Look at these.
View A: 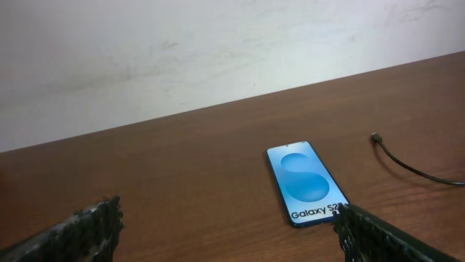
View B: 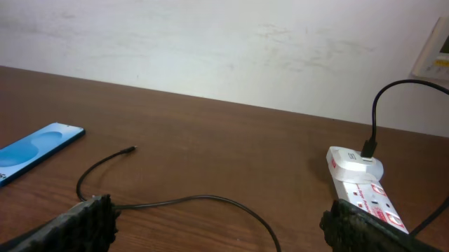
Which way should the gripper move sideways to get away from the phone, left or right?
right
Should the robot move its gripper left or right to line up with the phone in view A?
right
